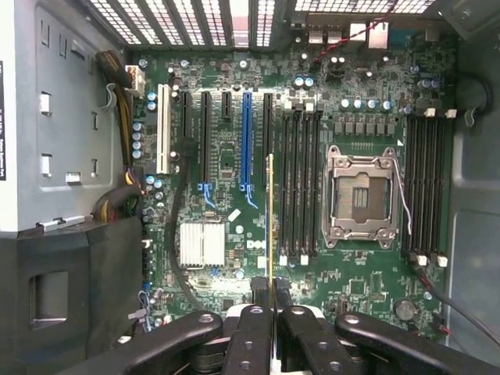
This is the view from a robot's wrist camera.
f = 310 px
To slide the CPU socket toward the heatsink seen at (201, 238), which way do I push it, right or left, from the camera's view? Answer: left
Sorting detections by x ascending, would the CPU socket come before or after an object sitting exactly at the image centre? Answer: after
